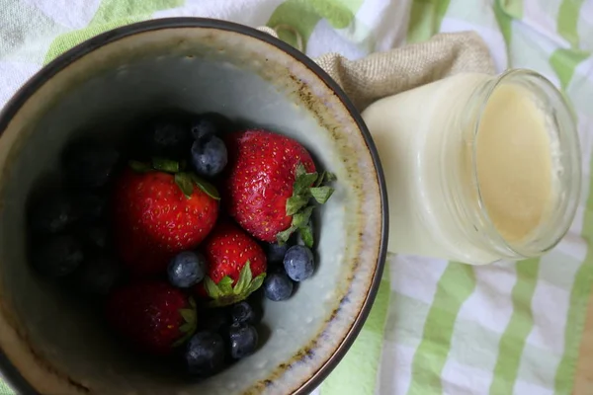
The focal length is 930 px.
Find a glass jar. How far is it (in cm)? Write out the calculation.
Location: (477, 166)
Endpoints: (381, 158), (580, 174)
Apparent span = √((580 − 381)² + (174 − 158)²) = 200 px
Real span ≈ 7.4 cm
Distance = focal length × real span ÷ apparent span = 930 × 7.4 ÷ 200 = 34.4 cm
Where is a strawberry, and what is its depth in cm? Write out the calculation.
Location: (160, 215)
Endpoints: (124, 263), (191, 174)
Apparent span = √((191 − 124)² + (263 − 174)²) = 111 px
Real span ≈ 3.8 cm
Distance = focal length × real span ÷ apparent span = 930 × 3.8 ÷ 111 = 31.8 cm
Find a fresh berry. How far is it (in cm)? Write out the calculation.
Location: (271, 184)
Endpoints: (247, 130), (293, 231)
Apparent span = √((293 − 247)² + (231 − 130)²) = 111 px
Real span ≈ 3.8 cm
Distance = focal length × real span ÷ apparent span = 930 × 3.8 ÷ 111 = 31.8 cm
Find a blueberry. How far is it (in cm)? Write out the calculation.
Location: (90, 164)
Endpoints: (64, 166), (119, 160)
Apparent span = √((119 − 64)² + (166 − 160)²) = 55 px
Real span ≈ 1.8 cm
Distance = focal length × real span ÷ apparent span = 930 × 1.8 ÷ 55 = 30.4 cm
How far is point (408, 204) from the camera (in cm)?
34.8
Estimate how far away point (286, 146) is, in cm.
31.8
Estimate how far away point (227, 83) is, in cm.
31.5
